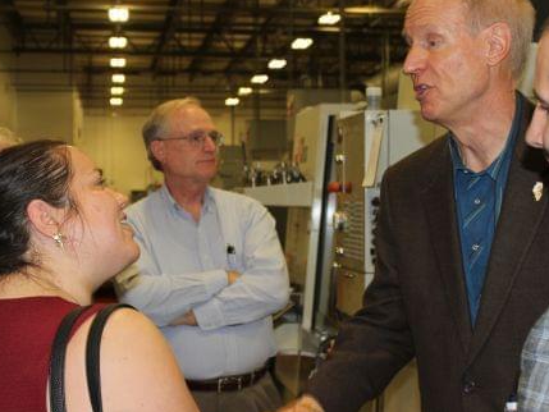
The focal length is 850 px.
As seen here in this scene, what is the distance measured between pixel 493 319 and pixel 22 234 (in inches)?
39.0

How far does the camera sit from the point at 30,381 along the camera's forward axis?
4.62ft

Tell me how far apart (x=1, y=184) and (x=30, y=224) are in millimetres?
94

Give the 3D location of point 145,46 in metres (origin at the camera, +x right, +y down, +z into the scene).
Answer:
(-3.16, -3.89, 20.67)

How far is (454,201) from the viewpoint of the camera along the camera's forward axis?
2.03 m

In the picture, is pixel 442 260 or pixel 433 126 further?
pixel 433 126

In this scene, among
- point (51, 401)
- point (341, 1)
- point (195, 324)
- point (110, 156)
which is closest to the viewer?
point (51, 401)

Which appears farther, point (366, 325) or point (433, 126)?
point (433, 126)

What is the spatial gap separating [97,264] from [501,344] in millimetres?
868

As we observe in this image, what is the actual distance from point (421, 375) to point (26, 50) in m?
17.6

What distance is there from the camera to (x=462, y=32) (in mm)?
2085

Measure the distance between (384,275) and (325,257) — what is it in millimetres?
2027

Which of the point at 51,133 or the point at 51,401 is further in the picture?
the point at 51,133

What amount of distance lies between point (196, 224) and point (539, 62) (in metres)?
2.17

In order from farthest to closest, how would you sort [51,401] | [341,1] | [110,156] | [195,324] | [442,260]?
[110,156]
[341,1]
[195,324]
[442,260]
[51,401]

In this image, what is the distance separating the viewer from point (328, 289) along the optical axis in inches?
166

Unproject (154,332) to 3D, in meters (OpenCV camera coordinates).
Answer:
(-0.21, 0.22, 1.48)

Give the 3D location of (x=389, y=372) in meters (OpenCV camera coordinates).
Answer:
(0.30, 0.44, 2.23)

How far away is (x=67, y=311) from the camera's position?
1500 mm

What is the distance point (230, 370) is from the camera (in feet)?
10.1

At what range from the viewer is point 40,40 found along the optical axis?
67.2 ft

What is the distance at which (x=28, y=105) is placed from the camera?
1932cm

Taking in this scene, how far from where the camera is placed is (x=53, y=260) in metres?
1.65
